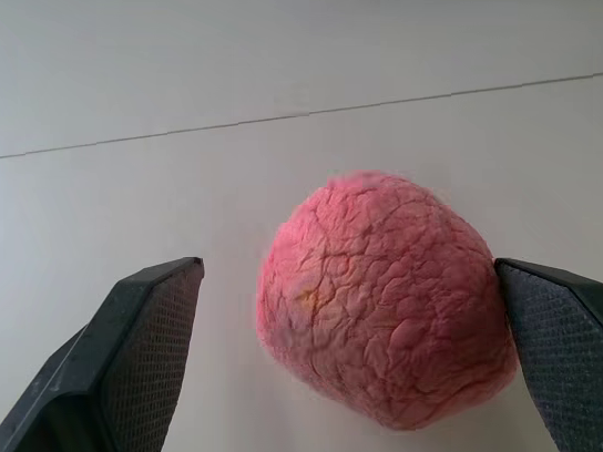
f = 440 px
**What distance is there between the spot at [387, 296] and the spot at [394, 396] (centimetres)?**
2 centimetres

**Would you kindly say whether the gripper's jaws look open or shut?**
The gripper's jaws are open, with a wide gap between them.

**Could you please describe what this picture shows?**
A pink, roundish object with a crinkled texture sits on a pale surface with a thin dark line across it, between two dark gripper fingers.

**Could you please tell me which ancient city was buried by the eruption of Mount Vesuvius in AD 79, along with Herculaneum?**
Pompeii

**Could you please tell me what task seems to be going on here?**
The gripper seems to be positioned to pick up a pink, wrinkled, roundish object from a pale surface.

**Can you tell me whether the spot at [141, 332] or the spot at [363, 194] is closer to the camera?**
the spot at [141, 332]

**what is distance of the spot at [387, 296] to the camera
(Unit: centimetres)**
9 centimetres

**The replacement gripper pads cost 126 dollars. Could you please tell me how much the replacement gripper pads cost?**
126 dollars

